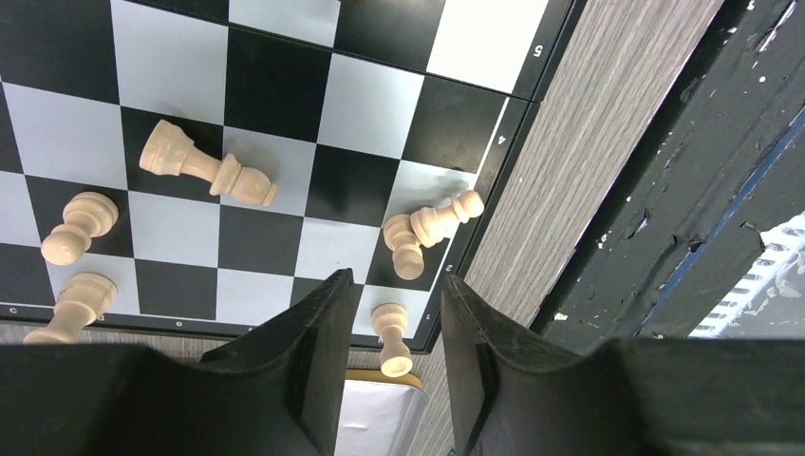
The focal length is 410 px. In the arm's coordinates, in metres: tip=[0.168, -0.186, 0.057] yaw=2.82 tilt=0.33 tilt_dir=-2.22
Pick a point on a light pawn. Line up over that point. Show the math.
Light pawn: at (391, 337)
Spot straight below the gripper: (390, 258)
Error right in the picture ≈ 0.000 m
Error up in the picture ≈ -0.044 m
Picture right, in the arm's axes = (cos(yaw), sin(yaw)) = (cos(2.82), sin(2.82)) = (-0.949, 0.316)
Picture up, in the arm's axes = (-sin(yaw), cos(yaw)) = (-0.316, -0.949)
Move = error right * picture right + error up * picture up = 0.000 * (-0.949, 0.316) + (-0.044) * (-0.316, -0.949) = (0.014, 0.042) m
Target = tip + move = (0.168, -0.186) + (0.014, 0.042) = (0.182, -0.144) m
Length of the move = sqrt(0.014^2 + 0.042^2) = 0.044 m
Lined up before the move (within 0.02 m)? 0.044 >= 0.02, so no
